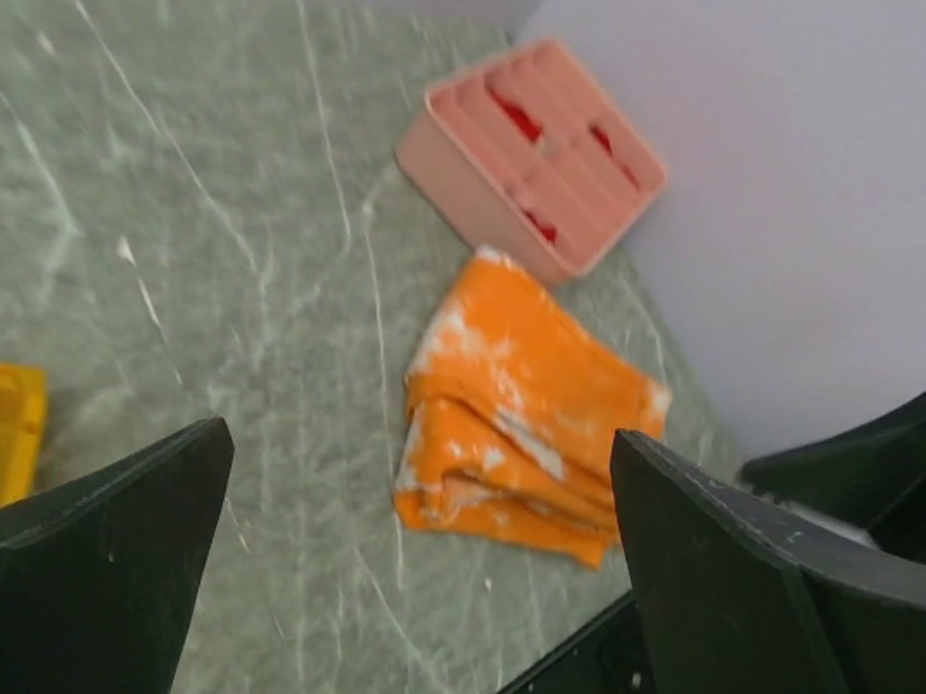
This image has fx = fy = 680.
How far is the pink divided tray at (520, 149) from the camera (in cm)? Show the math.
True size: about 23.8 cm
Opposite edges: (455, 76), (609, 247)
Size in the image = sqrt((609 - 455)^2 + (247 - 76)^2) = 230 px
Depth = focal length * true size / size in the image = 680 * 23.8 / 230 = 70.4 cm
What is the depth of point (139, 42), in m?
0.593
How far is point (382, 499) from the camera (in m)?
0.537
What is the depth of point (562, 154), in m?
0.772
